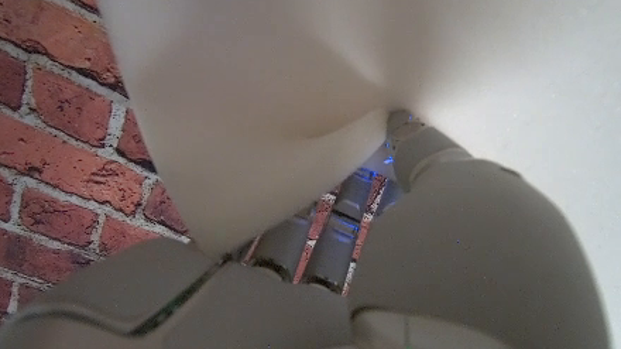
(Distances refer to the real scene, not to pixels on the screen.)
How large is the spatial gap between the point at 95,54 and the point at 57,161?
0.134m

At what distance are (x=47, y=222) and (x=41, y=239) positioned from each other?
26mm

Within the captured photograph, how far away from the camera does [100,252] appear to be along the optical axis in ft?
1.504

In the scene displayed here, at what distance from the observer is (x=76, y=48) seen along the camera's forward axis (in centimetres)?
41.0

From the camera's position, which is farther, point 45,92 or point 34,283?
point 34,283

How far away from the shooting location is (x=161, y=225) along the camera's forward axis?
44.7 centimetres

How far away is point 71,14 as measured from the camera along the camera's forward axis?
0.405 metres

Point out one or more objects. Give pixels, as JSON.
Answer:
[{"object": "foam", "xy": [565, 113]}]

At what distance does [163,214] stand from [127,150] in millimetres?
84

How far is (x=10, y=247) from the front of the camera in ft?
1.521

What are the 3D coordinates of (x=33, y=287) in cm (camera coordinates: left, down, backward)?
(38.7, 15.0, -47.6)

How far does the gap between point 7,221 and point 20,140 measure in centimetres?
10.6

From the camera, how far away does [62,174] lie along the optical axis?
0.438 metres

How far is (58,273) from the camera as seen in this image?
1.538 ft

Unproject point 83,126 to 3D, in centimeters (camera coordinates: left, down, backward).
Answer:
(27.3, -5.1, -42.5)

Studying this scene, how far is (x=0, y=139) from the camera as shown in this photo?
1.424ft
